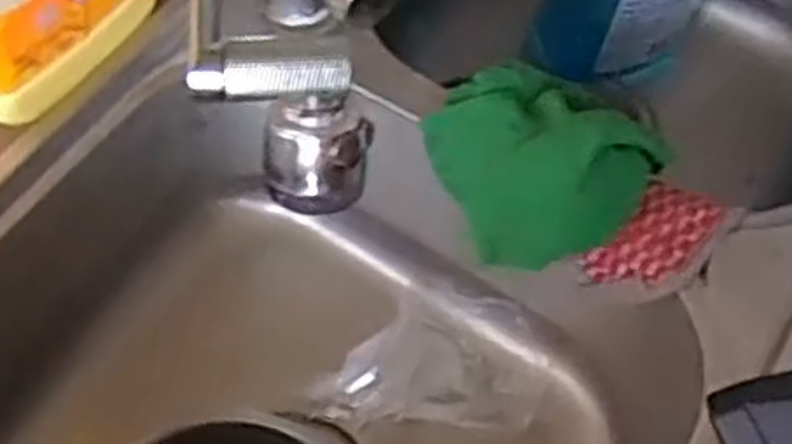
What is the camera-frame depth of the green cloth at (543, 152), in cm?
57.8
